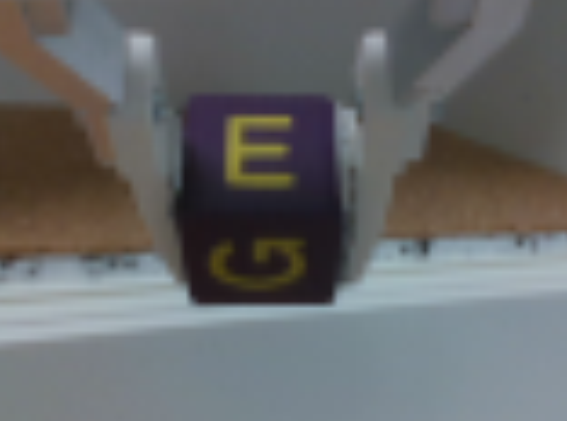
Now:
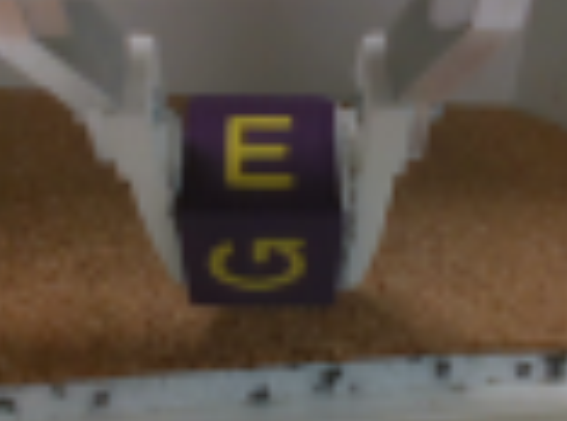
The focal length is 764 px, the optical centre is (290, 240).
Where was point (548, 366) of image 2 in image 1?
[419, 246]
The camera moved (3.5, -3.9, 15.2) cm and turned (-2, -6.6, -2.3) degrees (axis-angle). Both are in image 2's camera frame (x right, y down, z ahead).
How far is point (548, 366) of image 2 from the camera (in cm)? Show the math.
Same point in image 1: (419, 246)
Lens distortion: small
Without the rotation = (419, 246) rotated by (2, 6.6, 2.3) degrees = (512, 226)
Shift in y = 226 - 366 = -140 px
Pixels from centre = 226 - 240 = -14 px
Depth = (focal length × move down - pixels from centre × move ahead) / shift = (764 × (-3.9) - (-14) × 15.2) / (-140) = (-2979.6 - (-212.8)) / (-140) = -2766.8 / (-140) = 19.8 cm
